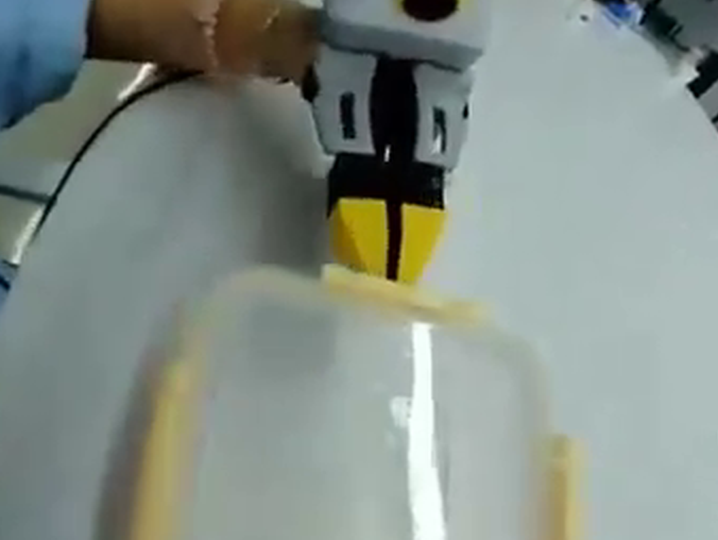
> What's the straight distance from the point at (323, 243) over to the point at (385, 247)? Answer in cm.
9
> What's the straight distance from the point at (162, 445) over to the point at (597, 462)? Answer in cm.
26
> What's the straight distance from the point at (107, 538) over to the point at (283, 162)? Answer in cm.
24
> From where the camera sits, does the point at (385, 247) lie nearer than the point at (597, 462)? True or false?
true
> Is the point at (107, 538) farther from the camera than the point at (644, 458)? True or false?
false
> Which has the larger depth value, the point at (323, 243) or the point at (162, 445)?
point at (323, 243)
